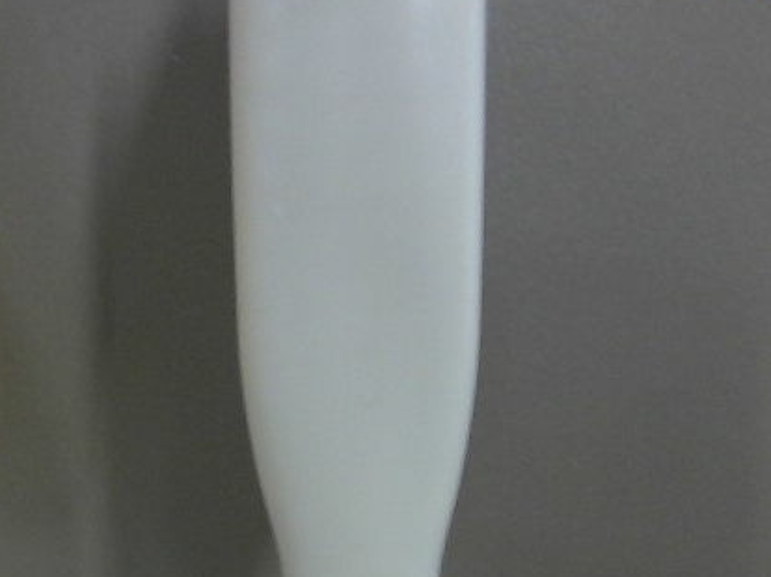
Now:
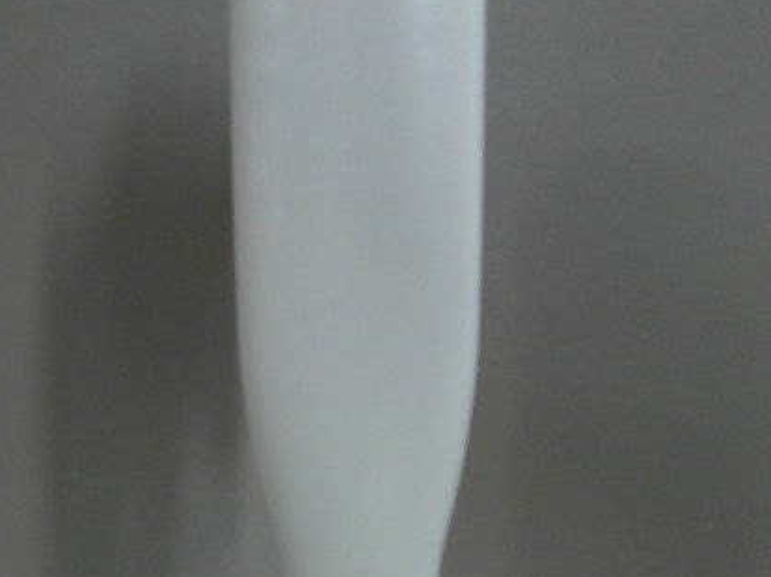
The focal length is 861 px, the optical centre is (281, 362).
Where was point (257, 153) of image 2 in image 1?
moved
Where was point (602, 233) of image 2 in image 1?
[508, 338]
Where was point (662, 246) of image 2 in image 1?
[582, 353]
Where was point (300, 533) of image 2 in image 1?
moved
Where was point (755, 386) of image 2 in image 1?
[704, 521]
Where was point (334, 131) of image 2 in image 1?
moved
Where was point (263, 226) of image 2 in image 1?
moved
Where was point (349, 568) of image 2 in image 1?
moved
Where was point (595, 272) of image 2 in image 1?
[500, 385]
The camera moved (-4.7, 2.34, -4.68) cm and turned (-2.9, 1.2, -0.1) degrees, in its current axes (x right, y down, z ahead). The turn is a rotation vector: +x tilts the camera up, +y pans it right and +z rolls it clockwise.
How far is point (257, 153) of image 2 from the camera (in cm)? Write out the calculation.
Match in image 1: it moved, so can't triangulate
Depth ≈ 10.6 cm
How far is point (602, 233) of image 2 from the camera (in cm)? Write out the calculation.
Match in image 1: (508, 338)
Lens distortion: small
Without the rotation = (508, 338) rotated by (2.9, -1.2, 0.1) degrees = (489, 295)
Shift in x = 489 − 602 = -113 px
Pixels from centre = 489 − 281 = 208 px
Depth = (focal length × move right − pixels from centre × move ahead) / shift = (861 × (-4.7) − 208 × (-4.68)) / (-113) = (-4046.7 − (-973.44)) / (-113) = -3073.26 / (-113) = 27.2 cm
